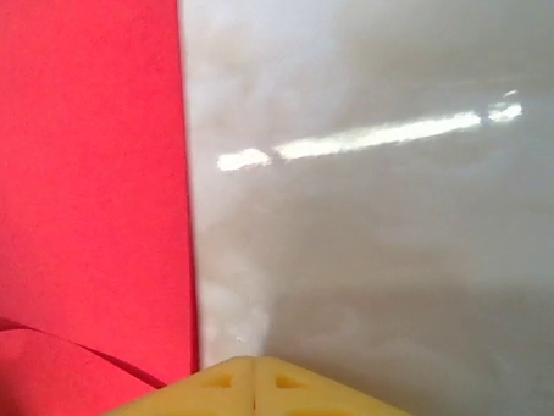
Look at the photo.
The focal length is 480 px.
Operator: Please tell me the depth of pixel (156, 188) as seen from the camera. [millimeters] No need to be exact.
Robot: 97
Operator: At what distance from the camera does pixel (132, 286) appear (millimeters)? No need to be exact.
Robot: 108
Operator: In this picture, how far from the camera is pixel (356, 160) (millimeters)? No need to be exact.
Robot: 74
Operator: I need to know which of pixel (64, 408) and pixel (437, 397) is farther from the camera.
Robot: pixel (64, 408)
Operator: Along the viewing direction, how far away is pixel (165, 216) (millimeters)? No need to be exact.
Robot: 98
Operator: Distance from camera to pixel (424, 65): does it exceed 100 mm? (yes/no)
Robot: no
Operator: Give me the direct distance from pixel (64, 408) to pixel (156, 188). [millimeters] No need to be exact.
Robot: 84
